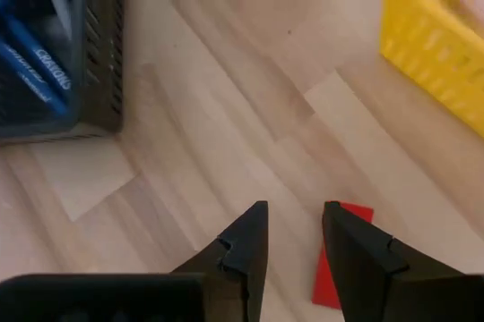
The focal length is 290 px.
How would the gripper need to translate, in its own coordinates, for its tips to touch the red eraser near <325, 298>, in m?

Right 0.015 metres / down 0.050 metres / forward 0.008 metres.

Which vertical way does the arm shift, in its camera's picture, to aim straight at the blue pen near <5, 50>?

Up.

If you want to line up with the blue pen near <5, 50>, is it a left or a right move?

Left.

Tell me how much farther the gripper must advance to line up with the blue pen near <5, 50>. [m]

0.079 metres.

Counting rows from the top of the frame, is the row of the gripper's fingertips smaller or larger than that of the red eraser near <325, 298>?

Smaller.

